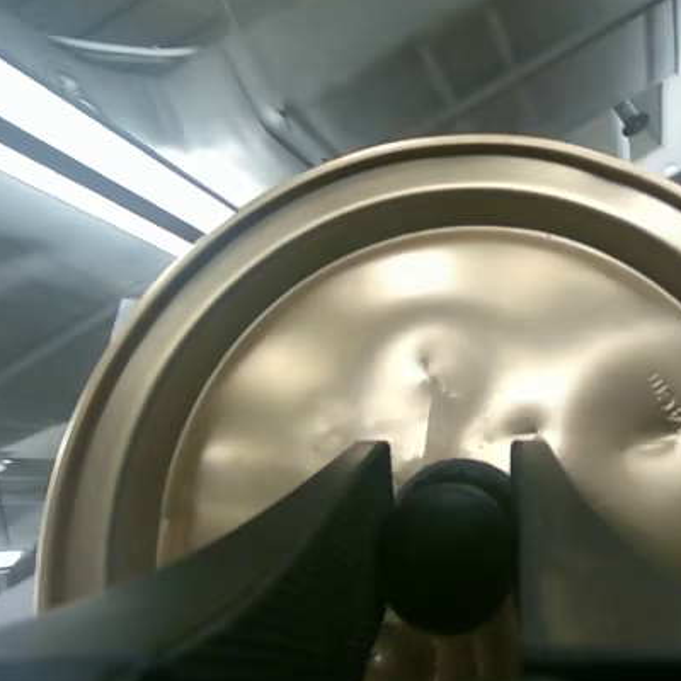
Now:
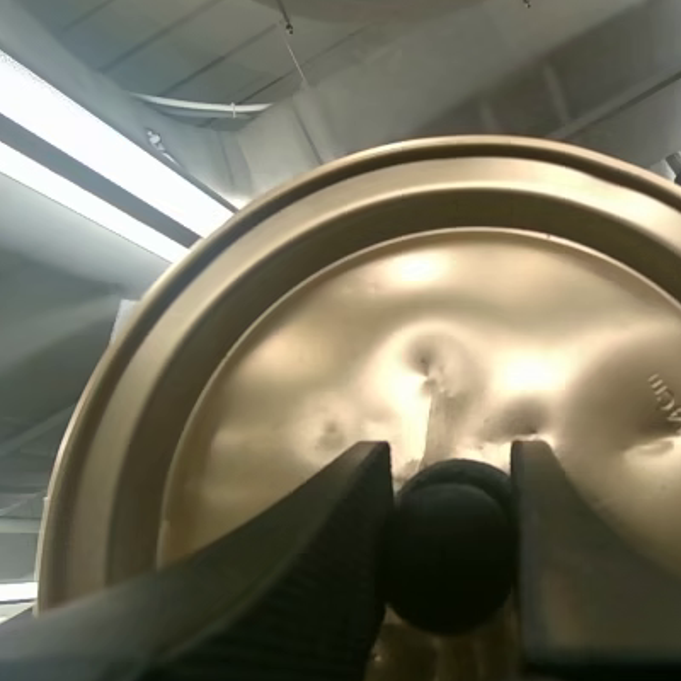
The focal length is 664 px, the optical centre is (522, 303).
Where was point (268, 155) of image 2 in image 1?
[196, 102]
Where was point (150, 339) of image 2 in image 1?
moved
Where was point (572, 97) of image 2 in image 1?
[517, 41]
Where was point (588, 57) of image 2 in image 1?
out of view
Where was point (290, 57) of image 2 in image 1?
out of view
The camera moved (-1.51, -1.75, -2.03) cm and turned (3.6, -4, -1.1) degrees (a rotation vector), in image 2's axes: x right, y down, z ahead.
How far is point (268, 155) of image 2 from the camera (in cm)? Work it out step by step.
Match in image 1: (196, 102)
Lens distortion: small
Without the rotation = (196, 102) rotated by (-3.6, 4, 1.1) degrees = (260, 147)
Disparity in x = 260 - 268 = -8 px, too small to triangulate
Depth ≈ 160.6 cm
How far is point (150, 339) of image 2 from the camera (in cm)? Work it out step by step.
Match in image 1: it moved, so can't triangulate
Depth ≈ 13.7 cm
